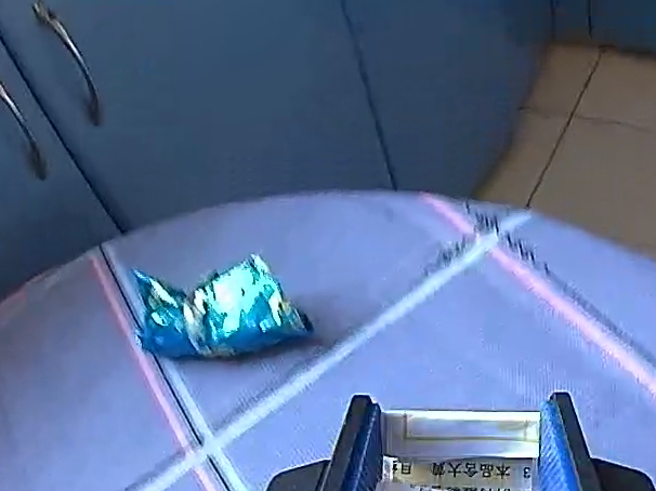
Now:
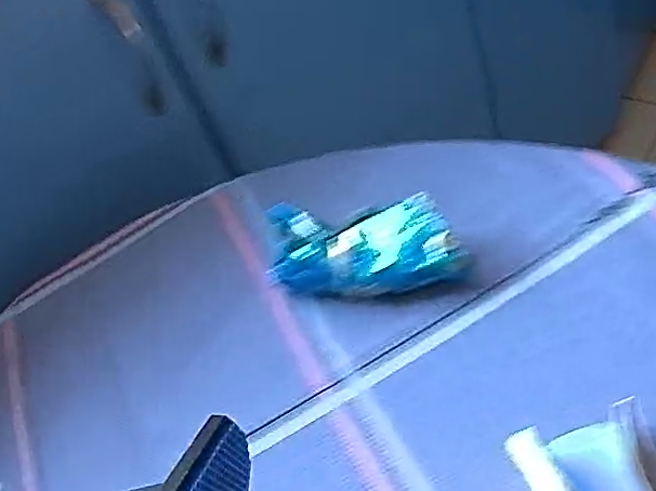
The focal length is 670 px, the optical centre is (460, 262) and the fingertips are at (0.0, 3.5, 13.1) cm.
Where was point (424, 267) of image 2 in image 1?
[267, 328]
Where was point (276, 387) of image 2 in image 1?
[146, 447]
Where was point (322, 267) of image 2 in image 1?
[179, 330]
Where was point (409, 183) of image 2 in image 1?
[256, 241]
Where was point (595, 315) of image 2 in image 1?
[431, 363]
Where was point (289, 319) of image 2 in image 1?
[157, 380]
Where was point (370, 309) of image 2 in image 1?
[224, 370]
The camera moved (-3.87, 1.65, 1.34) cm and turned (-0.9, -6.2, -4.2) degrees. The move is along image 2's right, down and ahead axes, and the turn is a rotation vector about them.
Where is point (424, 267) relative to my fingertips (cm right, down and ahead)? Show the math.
Match in image 1: (267, 328)
Lens distortion: too large to triangulate
Depth by eye ≈ 26.7 cm
Right of the camera = (x − centre x) × depth / focal length = (424 − 460) × 26.7 / 670 = -1.4 cm
Down from the camera = (y − centre y) × depth / focal length = (267 − 262) × 26.7 / 670 = 0.2 cm
Offset = (right, down, depth) − fingertips = (-1.4, 0.2, 26.7) − (0.0, 3.5, 13.1) = (-1.4, -3.3, 13.6) cm
Between the fingers? no
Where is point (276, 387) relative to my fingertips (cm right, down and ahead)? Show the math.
Match in image 1: (146, 447)
Lens distortion: too large to triangulate
Depth by eye ≈ 26.5 cm
Right of the camera ≈ -7.6 cm
Down from the camera ≈ 5.2 cm
Offset = (right, down, depth) − fingertips = (-7.6, 5.2, 26.5) − (0.0, 3.5, 13.1) = (-7.6, 1.7, 13.4) cm
Between the fingers? no
